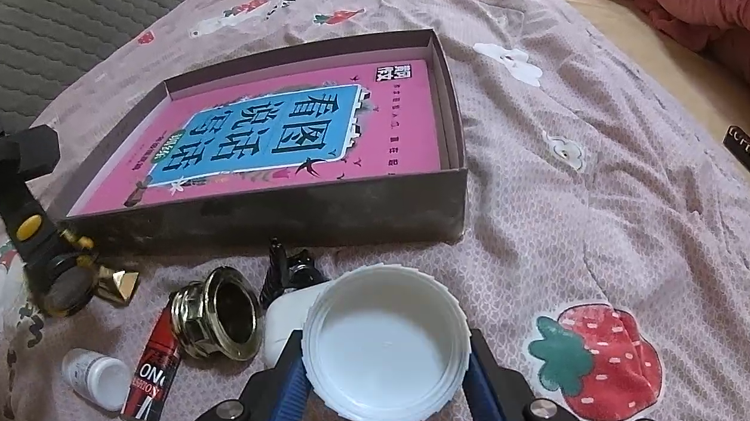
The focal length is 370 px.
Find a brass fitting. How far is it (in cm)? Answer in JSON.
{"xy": [219, 322], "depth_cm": 14.3}
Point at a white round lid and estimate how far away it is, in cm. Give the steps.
Position in the image: (386, 352)
Opposite edges: (301, 347), (470, 347)
Size in pixels = 470 - 301 = 169 px
True size ≈ 4.9 cm
Distance from the camera = focal length * true size / size in pixels = 370 * 4.9 / 169 = 10.7 cm
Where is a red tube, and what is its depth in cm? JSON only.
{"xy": [153, 370], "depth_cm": 14.4}
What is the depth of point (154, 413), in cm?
13.0
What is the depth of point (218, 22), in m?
0.538
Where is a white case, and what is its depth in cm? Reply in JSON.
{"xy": [291, 310], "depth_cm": 15.6}
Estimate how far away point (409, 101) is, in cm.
26.1
